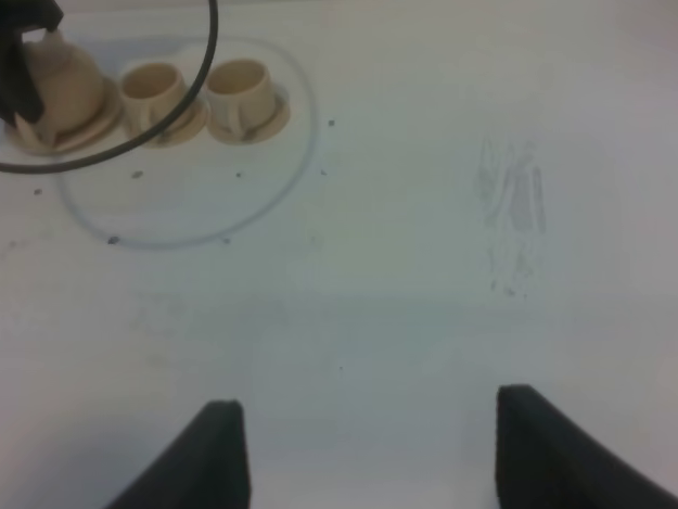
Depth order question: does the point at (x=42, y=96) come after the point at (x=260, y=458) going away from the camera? Yep
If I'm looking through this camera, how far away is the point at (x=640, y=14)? 601 millimeters
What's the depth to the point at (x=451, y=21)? 623 millimeters
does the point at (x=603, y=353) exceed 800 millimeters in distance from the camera Nope
